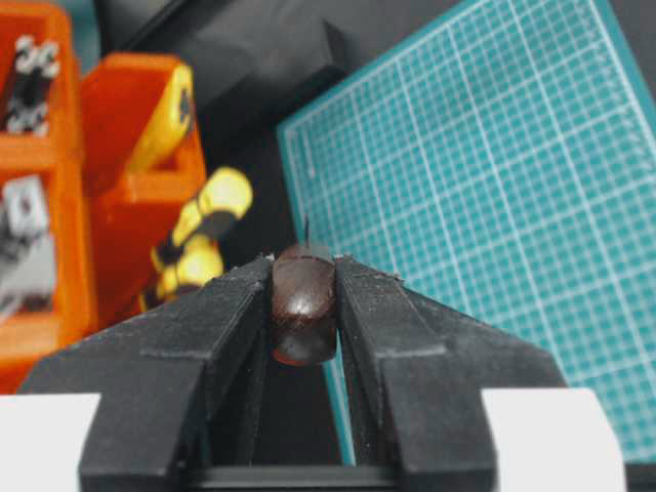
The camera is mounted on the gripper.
### What depth would a depth sensor at the camera report for the spot at (120, 167)?
1: 534 millimetres
2: 324 millimetres
1

### what depth is the spot at (509, 269) at
1: 811 millimetres
2: 445 millimetres
2

### Not the pixel distance, the real one: how far is the spot at (305, 446) from the spot at (31, 239)?
1: 84 millimetres
2: 156 millimetres
3: 290 millimetres
3

### What's the z-distance of the spot at (31, 239) from the camera?
1: 352 millimetres
2: 561 millimetres
1

### Range to the spot at (305, 446)?
1: 382 millimetres
2: 755 millimetres
3: 1062 millimetres
4: 537 millimetres
4

### How far away does the spot at (343, 136) sit from the point where this was shot?
1: 271 millimetres
2: 560 millimetres
2

### Can you estimate how far the spot at (343, 136) is from the spot at (509, 269)?
1: 93 millimetres
2: 192 millimetres
2

### What's the z-distance of the spot at (504, 207) from the camera?
1: 283 millimetres
2: 176 millimetres
3: 454 millimetres
3

